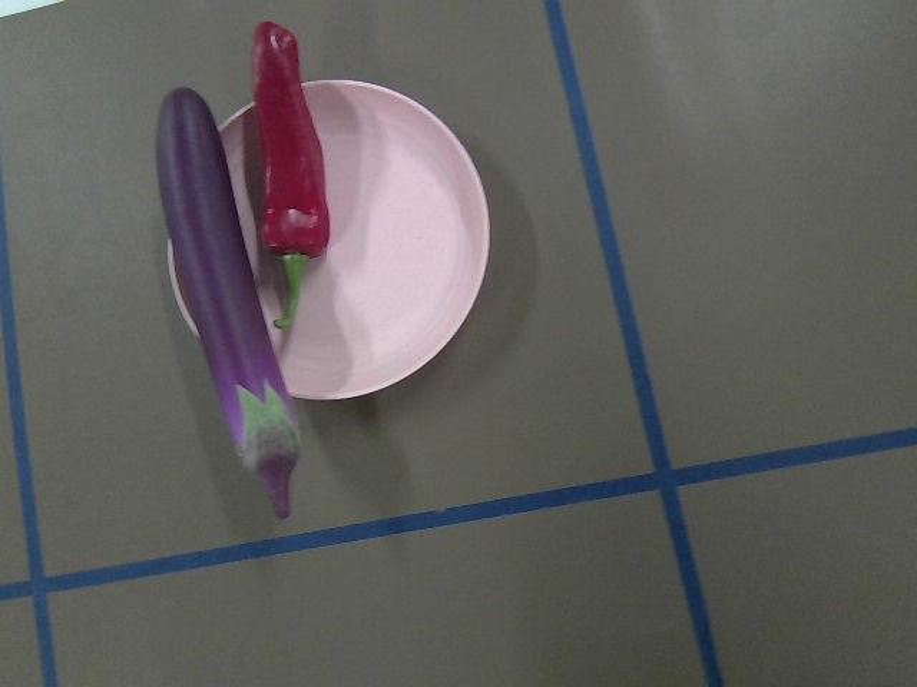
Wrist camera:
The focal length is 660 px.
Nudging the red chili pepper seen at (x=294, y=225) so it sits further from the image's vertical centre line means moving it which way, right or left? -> Left.
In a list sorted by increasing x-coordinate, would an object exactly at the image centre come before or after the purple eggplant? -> After.
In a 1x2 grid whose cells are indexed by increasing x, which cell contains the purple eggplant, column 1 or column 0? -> Column 0.
